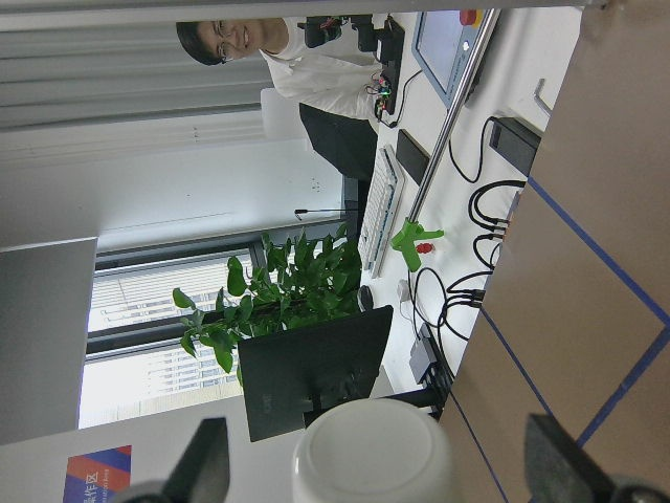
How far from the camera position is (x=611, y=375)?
515mm

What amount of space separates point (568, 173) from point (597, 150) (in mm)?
47

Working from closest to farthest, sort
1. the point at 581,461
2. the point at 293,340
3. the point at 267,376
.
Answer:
1. the point at 581,461
2. the point at 293,340
3. the point at 267,376

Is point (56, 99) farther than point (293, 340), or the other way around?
point (56, 99)

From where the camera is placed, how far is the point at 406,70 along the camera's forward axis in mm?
1069

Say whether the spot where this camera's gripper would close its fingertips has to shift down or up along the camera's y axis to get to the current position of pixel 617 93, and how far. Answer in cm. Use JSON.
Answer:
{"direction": "up", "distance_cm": 20.5}

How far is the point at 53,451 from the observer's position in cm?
237.6

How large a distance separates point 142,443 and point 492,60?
241.7cm

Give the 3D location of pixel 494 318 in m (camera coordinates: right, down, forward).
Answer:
(0.234, 0.099, 0.725)

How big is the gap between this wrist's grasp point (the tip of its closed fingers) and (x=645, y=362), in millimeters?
423

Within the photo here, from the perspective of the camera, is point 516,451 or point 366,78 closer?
point 516,451

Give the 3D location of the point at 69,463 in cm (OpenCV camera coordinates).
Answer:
(-129.0, 102.3, 233.6)

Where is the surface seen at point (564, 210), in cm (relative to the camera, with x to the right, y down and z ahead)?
(25.5, -4.6, 54.6)

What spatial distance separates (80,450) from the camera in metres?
2.391

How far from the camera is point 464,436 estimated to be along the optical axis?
2.924 feet

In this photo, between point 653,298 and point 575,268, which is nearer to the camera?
point 653,298

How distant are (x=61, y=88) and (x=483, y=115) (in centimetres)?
322.6

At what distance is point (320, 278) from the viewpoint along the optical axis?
3092 mm

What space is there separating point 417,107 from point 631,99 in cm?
63.5

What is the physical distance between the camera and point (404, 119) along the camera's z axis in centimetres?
112.4

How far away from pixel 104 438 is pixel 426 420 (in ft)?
8.642

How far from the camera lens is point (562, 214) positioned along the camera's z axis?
0.551 metres

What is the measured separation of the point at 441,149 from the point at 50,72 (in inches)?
125.04

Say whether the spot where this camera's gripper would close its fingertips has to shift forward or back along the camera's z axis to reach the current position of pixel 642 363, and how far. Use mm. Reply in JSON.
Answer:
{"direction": "forward", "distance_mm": 313}

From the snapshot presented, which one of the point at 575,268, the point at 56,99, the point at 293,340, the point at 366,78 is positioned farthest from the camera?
the point at 56,99

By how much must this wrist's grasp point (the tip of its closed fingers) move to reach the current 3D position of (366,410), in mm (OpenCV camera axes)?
(5, 31, 111)

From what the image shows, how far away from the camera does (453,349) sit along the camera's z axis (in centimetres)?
101.7
